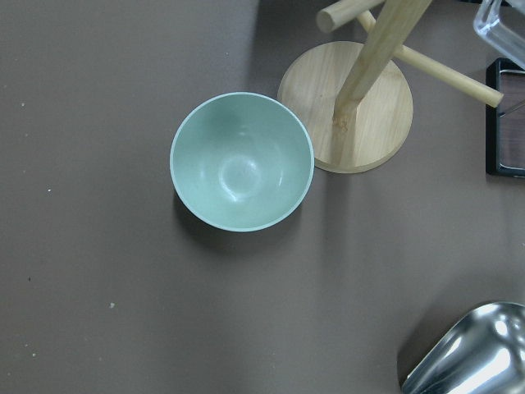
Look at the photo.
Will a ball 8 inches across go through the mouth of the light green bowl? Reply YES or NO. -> NO
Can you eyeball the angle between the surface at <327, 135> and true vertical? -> About 88 deg
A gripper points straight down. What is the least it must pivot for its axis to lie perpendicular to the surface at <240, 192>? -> About 2 deg
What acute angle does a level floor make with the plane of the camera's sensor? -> About 9 deg
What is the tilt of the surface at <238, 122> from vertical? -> About 37 deg
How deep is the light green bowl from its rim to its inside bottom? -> About 2 inches
